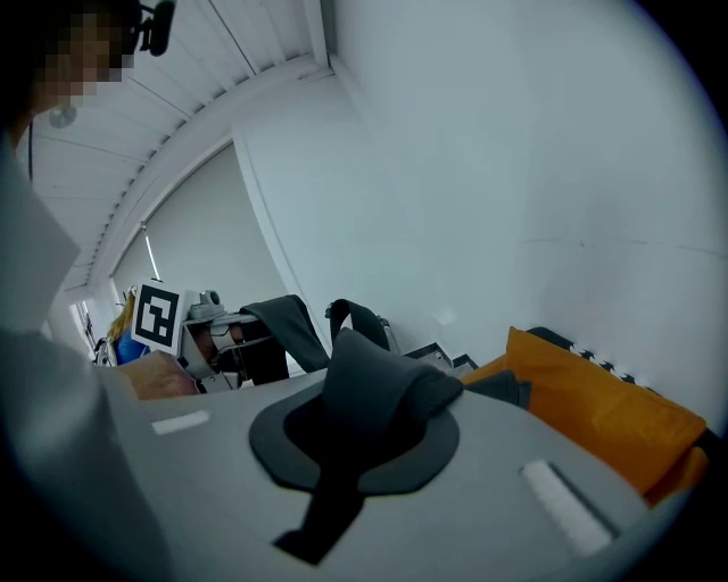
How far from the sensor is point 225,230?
1.36 meters

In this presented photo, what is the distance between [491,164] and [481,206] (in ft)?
0.54

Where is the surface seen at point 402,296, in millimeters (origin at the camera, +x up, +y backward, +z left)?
(-75, -1343, -310)

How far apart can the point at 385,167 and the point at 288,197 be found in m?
0.76

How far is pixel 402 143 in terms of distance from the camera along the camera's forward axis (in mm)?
820

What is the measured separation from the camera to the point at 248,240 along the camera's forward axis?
1383mm

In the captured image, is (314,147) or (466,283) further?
(314,147)

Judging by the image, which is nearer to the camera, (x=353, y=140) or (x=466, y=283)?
(x=466, y=283)

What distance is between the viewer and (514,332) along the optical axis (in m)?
0.42

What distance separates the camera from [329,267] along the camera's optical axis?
4.220 ft

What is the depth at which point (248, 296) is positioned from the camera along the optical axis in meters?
1.51

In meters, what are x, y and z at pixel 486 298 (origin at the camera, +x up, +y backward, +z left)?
(-0.056, -0.717, -0.587)

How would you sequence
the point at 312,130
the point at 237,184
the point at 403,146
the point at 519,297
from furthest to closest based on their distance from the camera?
the point at 237,184
the point at 312,130
the point at 403,146
the point at 519,297

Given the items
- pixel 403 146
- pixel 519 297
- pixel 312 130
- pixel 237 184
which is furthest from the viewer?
pixel 237 184

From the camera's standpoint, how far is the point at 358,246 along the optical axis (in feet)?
4.11

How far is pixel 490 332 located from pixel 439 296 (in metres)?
0.53

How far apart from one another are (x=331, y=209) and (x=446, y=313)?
3.805 feet

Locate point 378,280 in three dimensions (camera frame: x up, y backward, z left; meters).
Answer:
(0.050, -1.312, -0.116)

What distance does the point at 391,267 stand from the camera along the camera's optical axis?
1290 mm

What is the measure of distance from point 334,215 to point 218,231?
4.001ft

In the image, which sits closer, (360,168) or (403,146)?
(403,146)

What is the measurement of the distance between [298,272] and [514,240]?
4.299ft

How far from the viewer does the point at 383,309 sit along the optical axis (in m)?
1.37
